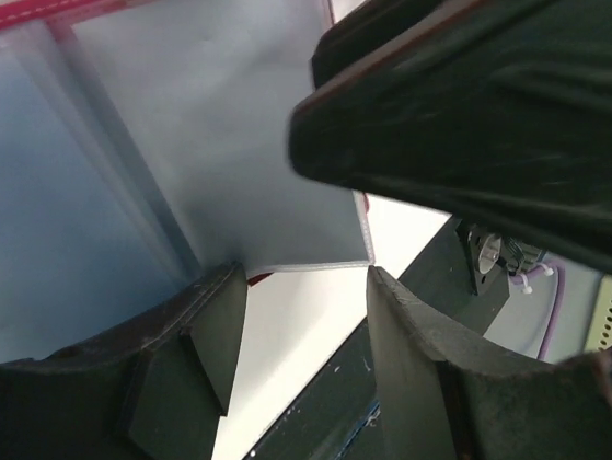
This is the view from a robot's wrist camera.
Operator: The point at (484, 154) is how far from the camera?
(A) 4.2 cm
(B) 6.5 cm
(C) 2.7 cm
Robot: B
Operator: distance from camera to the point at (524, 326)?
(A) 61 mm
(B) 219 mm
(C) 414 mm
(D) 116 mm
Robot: C
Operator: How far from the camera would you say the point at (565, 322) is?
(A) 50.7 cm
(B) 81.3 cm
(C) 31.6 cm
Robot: A
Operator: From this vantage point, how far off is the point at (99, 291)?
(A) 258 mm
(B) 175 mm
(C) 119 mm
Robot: C
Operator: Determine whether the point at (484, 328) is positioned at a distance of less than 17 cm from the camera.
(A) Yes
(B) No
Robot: B
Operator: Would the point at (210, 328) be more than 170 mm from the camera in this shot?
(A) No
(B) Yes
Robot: A
